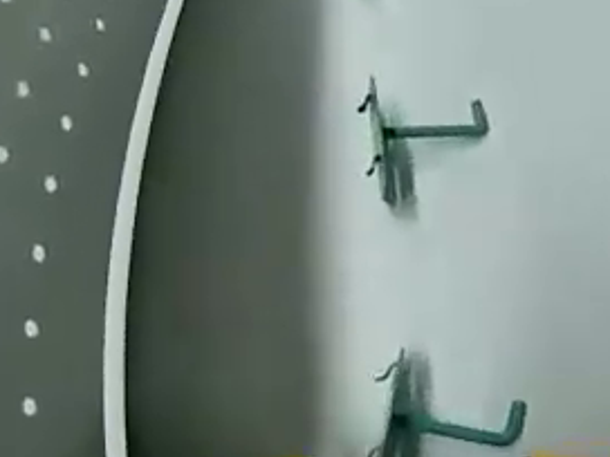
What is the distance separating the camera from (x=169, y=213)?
0.647ft

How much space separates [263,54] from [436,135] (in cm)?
9.4

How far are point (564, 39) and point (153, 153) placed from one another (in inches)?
7.35

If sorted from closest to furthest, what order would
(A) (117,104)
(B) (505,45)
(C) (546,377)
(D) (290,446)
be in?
(C) (546,377) → (D) (290,446) → (B) (505,45) → (A) (117,104)

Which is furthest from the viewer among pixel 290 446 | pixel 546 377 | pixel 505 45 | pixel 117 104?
pixel 117 104

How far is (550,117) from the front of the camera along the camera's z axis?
15.3 cm

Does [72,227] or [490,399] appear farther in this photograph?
[72,227]

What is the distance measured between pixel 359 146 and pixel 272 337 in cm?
7.6

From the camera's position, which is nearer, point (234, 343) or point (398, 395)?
point (398, 395)

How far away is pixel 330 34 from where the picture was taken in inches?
7.90

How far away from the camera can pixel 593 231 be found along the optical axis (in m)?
0.135

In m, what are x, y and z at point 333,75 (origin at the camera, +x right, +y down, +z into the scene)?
(0.010, -0.064, 0.192)

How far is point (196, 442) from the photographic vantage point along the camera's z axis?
16.1cm

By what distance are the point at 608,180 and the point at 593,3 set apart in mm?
89

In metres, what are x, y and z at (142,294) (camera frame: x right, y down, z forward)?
(-0.069, 0.026, 0.189)

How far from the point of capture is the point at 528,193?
14.7 centimetres

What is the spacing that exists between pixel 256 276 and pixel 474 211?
8.1 centimetres

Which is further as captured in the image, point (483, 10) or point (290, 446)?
point (483, 10)

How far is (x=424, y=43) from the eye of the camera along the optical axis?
18.2 cm

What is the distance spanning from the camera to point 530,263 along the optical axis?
0.459 feet

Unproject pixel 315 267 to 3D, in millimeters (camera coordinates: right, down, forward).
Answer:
(3, 14, 166)

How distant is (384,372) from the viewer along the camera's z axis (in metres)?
0.146

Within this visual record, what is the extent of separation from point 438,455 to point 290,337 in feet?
0.208
